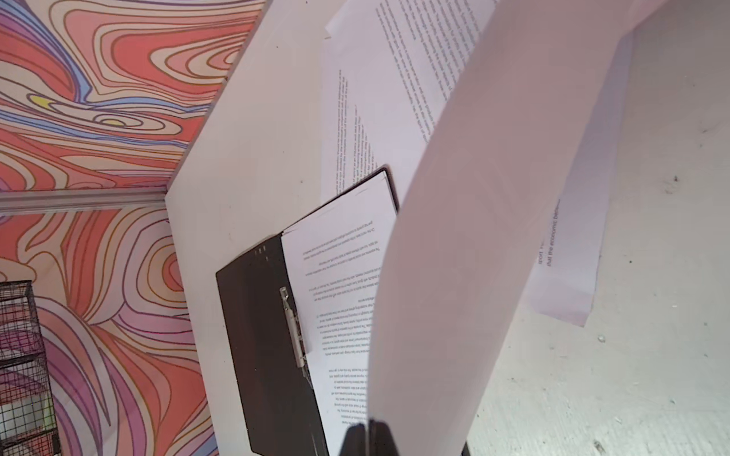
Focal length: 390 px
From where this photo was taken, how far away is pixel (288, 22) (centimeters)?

48.3cm

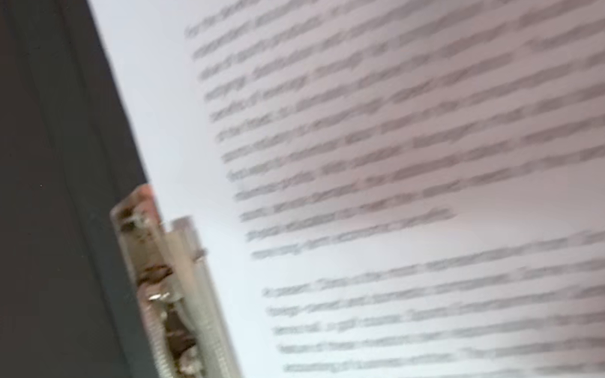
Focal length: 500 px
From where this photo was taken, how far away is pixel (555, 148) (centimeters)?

11.0cm

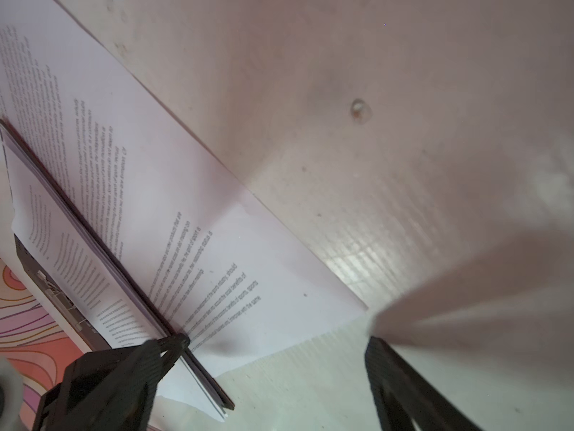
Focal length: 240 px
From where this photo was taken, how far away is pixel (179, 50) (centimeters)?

8.1cm

